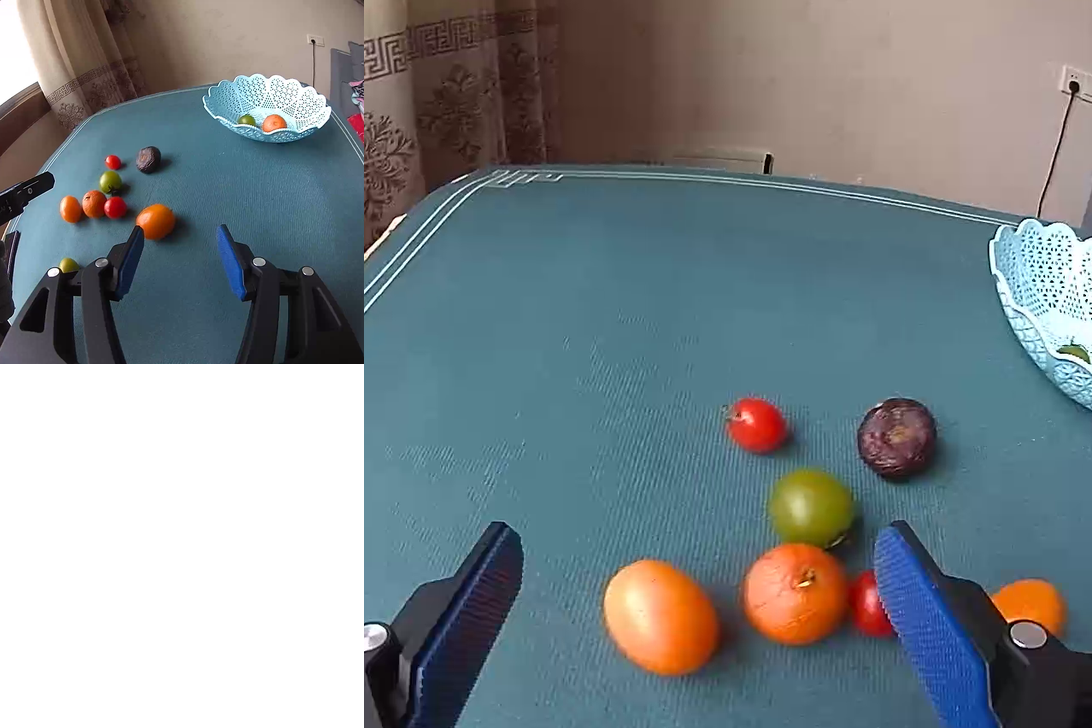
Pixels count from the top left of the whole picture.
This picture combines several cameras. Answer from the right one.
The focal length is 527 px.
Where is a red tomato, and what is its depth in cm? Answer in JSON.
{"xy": [756, 424], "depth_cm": 24.5}
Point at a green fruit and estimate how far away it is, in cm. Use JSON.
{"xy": [809, 506], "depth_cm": 20.4}
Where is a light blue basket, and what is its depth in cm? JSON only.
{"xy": [1051, 276], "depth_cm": 36.5}
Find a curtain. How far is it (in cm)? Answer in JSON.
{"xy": [427, 28], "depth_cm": 51.5}
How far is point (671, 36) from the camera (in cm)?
116.4
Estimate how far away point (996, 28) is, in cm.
104.3
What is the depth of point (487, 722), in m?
0.157
